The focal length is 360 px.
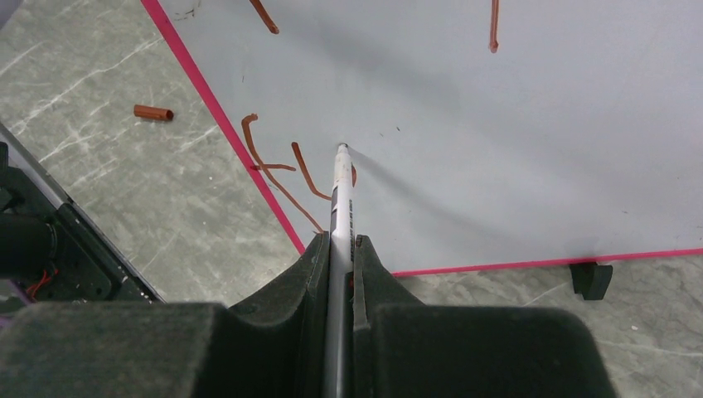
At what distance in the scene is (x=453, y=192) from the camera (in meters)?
0.203

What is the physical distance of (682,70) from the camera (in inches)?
5.55

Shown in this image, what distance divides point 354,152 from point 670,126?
0.146 metres

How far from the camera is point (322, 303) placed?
0.334 ft

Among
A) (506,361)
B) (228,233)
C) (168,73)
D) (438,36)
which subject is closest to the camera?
(506,361)

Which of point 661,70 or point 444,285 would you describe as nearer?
point 661,70

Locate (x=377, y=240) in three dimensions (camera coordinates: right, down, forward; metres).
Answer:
(0.013, 0.029, 0.244)

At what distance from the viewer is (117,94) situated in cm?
39.1

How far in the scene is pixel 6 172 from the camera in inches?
15.19

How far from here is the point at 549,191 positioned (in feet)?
0.658

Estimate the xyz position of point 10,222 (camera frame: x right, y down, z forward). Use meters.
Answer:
(-0.320, 0.023, 0.327)

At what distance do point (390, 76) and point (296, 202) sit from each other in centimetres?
9.8

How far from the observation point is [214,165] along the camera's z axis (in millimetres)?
356

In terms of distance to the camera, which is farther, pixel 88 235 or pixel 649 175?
pixel 88 235

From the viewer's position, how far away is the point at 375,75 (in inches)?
5.70

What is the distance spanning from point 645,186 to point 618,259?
0.093m

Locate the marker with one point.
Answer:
[340,195]

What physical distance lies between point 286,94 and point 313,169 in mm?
47
